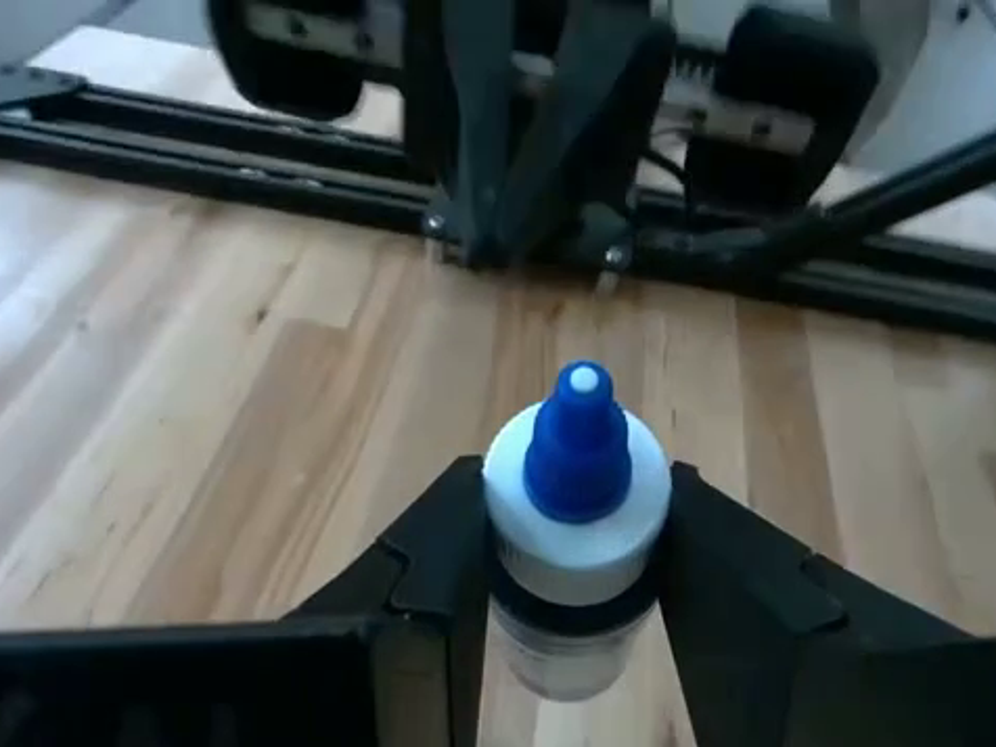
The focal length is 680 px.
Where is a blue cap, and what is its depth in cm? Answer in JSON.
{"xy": [578, 461], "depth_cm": 8.3}
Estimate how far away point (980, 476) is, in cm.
35.9
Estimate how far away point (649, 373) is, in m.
0.378
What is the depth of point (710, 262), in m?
0.426
